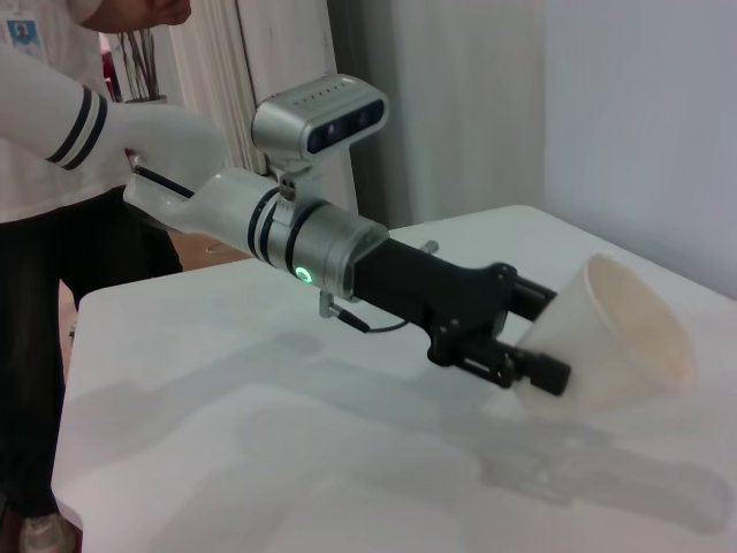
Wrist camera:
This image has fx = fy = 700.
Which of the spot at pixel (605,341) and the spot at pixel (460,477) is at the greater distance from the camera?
the spot at pixel (460,477)
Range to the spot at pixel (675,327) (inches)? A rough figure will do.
approximately 17 in
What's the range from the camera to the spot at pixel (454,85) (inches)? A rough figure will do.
approximately 52 in
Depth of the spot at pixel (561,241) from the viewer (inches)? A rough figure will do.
approximately 35 in
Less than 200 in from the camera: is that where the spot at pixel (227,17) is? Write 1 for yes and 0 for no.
1
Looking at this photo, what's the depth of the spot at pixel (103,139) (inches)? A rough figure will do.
approximately 18 in
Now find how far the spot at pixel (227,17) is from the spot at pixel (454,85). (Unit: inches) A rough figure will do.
approximately 59 in
